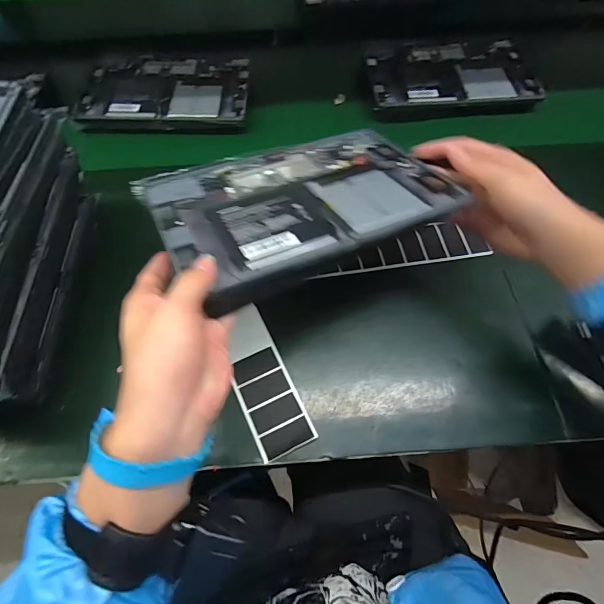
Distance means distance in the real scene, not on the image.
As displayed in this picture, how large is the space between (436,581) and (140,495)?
241 millimetres

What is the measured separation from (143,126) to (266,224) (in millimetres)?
370

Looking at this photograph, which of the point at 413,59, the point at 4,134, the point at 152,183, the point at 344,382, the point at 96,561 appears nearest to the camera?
the point at 96,561

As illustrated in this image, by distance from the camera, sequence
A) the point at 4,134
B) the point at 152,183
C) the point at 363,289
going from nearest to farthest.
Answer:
the point at 4,134 → the point at 152,183 → the point at 363,289

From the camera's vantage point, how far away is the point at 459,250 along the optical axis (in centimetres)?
46.3

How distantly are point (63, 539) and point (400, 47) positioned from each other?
745mm

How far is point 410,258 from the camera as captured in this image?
1.496ft

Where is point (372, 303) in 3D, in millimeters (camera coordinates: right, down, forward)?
(81, 1, 434)

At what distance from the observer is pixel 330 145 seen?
0.40m

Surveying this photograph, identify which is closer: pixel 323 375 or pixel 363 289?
pixel 323 375

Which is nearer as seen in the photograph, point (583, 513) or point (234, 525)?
point (234, 525)

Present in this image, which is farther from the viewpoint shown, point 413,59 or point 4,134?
point 413,59

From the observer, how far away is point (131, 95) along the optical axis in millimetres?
542

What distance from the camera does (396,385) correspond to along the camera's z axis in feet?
1.28

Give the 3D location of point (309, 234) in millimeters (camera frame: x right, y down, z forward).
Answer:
(5, -53, 292)

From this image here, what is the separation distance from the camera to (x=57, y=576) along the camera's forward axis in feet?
0.67

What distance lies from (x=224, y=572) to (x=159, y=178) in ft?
1.40

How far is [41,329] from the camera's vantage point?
1.205 ft

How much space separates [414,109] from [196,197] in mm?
390

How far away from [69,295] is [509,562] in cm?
131.3

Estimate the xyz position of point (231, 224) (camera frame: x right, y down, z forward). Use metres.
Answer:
(-0.059, -0.065, 0.304)

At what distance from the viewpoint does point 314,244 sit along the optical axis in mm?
286

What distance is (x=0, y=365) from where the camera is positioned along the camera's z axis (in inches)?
10.94
